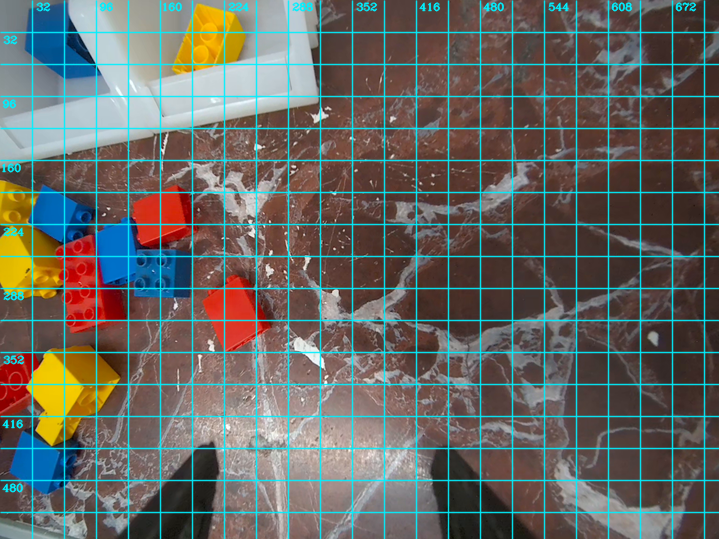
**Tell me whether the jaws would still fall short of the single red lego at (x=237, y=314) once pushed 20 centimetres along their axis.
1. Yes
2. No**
2. No

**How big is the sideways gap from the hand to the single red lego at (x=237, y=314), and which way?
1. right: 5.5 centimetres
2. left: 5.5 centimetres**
2. left: 5.5 centimetres

